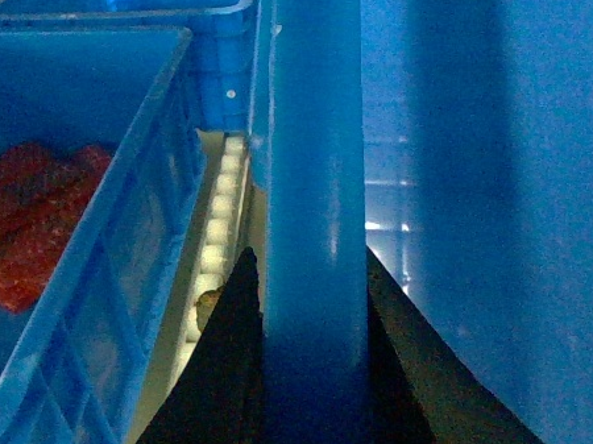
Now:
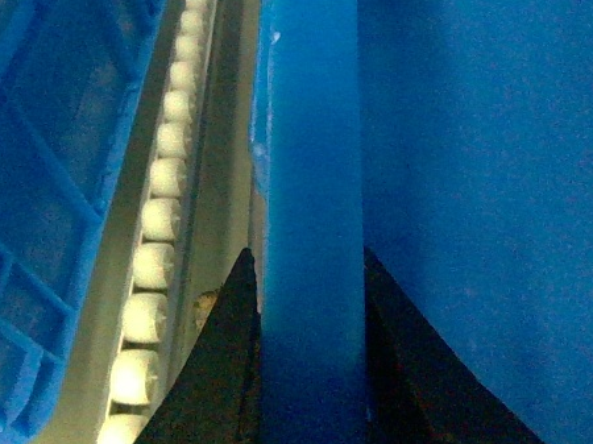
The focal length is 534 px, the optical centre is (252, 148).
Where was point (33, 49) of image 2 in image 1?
[122, 212]
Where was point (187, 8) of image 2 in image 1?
[223, 171]
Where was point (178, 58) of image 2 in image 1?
[214, 216]
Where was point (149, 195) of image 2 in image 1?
[185, 339]
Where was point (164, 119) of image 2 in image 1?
[199, 269]
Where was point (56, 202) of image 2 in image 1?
[118, 340]
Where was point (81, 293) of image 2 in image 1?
[126, 426]
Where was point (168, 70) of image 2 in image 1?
[205, 225]
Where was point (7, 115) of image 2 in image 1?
[102, 266]
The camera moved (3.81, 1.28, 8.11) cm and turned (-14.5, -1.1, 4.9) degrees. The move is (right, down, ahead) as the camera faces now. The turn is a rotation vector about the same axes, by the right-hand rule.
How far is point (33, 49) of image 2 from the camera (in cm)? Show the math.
Same point in image 1: (122, 212)
Lens distortion: small
Corrected for the turn = (122, 212) rotated by (14.5, 1.1, -4.9) degrees = (133, 87)
Disparity in x = 133 − 33 = 100 px
Pixels from centre = 133 − 252 = -119 px
Depth = (focal length × move right − pixels from centre × move ahead) ÷ disparity = (534 × 3.81 − (-119) × 8.11) ÷ 100 = (2034.54 − (-965.09)) ÷ 100 = 2999.63 ÷ 100 = 30.0 cm
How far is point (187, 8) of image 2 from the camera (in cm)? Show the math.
Same point in image 1: (223, 171)
Lens distortion: small
Corrected for the turn = (223, 171) rotated by (14.5, 1.1, -4.9) degrees = (229, 36)
Disparity in x = 229 − 187 = 42 px
Pixels from centre = 229 − 252 = -23 px
Depth = (focal length × move right − pixels from centre × move ahead) ÷ disparity = (534 × 3.81 − (-23) × 8.11) ÷ 42 = (2034.54 − (-186.53)) ÷ 42 = 2221.07 ÷ 42 = 52.9 cm
